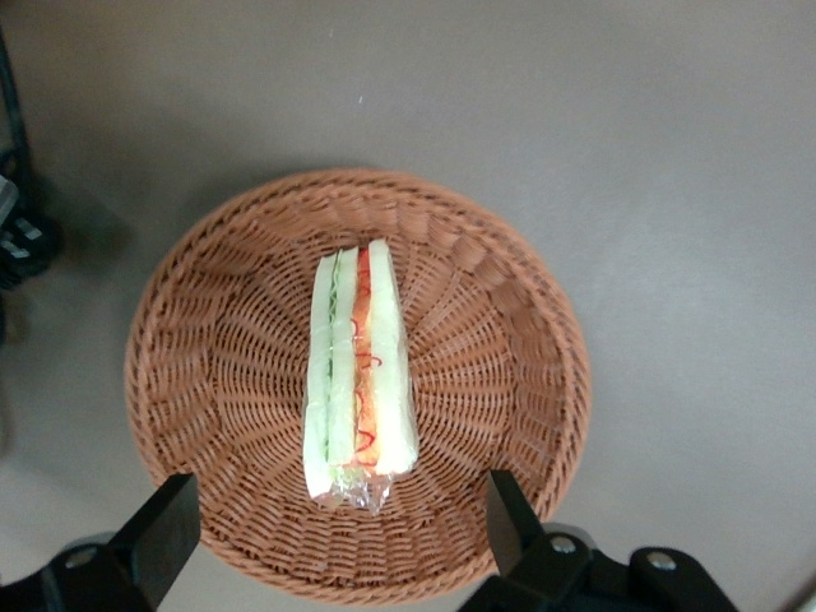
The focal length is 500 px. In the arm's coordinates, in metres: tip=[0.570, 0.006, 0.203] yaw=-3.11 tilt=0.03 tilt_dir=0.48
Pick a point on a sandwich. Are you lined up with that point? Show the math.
Sandwich: at (362, 370)
Where the gripper would land: (392, 379)
Gap right in the picture ≈ -0.016 m
Gap up in the picture ≈ 0.005 m
Picture right, in the arm's axes = (cos(yaw), sin(yaw)) = (cos(-3.11), sin(-3.11)) = (-1.000, -0.032)
Picture up, in the arm's axes = (-sin(yaw), cos(yaw)) = (0.032, -1.000)
Move = gap right * picture right + gap up * picture up = -0.016 * (-1.000, -0.032) + 0.005 * (0.032, -1.000) = (0.016, -0.004) m
Goal = tip + move = (0.570, 0.006) + (0.016, -0.004) = (0.586, 0.002) m
Length of the move = sqrt(0.016^2 + (-0.004)^2) = 0.016 m
Lined up (within 0.02 m)? 0.016 < 0.02, so yes
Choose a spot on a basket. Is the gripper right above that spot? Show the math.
Basket: at (230, 383)
Where the gripper would land: (392, 379)
Gap right in the picture ≈ -0.122 m
Gap up in the picture ≈ -0.030 m
Picture right, in the arm's axes = (cos(yaw), sin(yaw)) = (cos(-3.11), sin(-3.11)) = (-1.000, -0.032)
Picture up, in the arm's axes = (-sin(yaw), cos(yaw)) = (0.032, -1.000)
Move = gap right * picture right + gap up * picture up = -0.122 * (-1.000, -0.032) + (-0.030) * (0.032, -1.000) = (0.121, 0.034) m
Goal = tip + move = (0.570, 0.006) + (0.121, 0.034) = (0.691, 0.040) m
Length of the move = sqrt(0.121^2 + 0.034^2) = 0.126 m
Lined up (within 0.02 m)? 0.126 >= 0.02, so no
